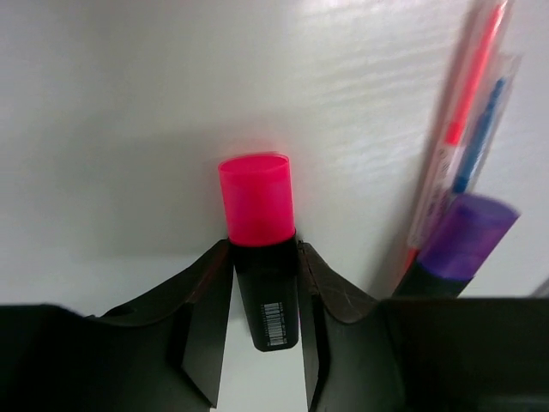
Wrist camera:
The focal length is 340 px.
<question>How far is the point at x=272, y=270 from me, looking through this camera in inches?</question>
<answer>5.3</answer>
<question>Need to know how much deeper the point at x=51, y=263 is than the point at x=21, y=129. I need it in inches.</question>
<answer>1.2</answer>
<question>How far is the point at x=104, y=265 from where the picture was taken in inches?</question>
<answer>6.0</answer>
<question>Could you estimate how far the point at x=533, y=205 is from the camera in inches?</question>
<answer>6.0</answer>
<question>How far is the point at x=463, y=233 from where the picture was taken in inches?</question>
<answer>5.1</answer>
<question>Tell me how far into the scene the point at x=483, y=248 sits, measured from the camera. I need it in inches.</question>
<answer>5.2</answer>
<question>Taking depth into account, what's the distance between the point at x=21, y=129 and the point at x=272, y=270 in inches?</question>
<answer>4.2</answer>
